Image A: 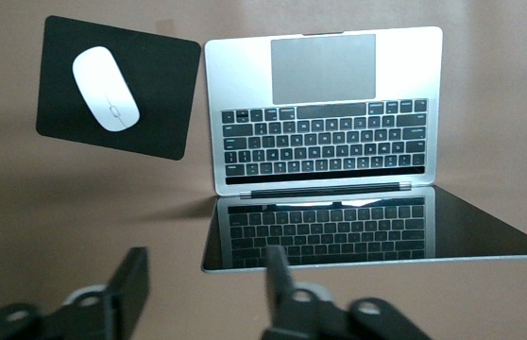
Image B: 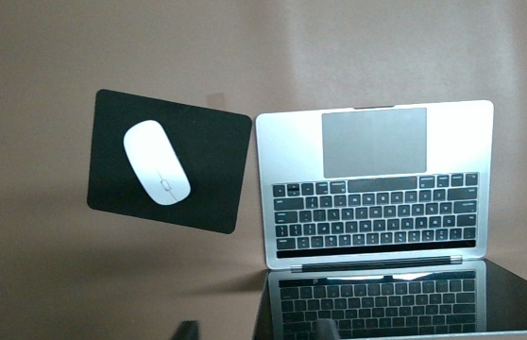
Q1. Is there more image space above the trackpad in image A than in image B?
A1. no

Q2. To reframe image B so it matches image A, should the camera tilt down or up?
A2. down

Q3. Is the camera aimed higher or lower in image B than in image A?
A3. higher

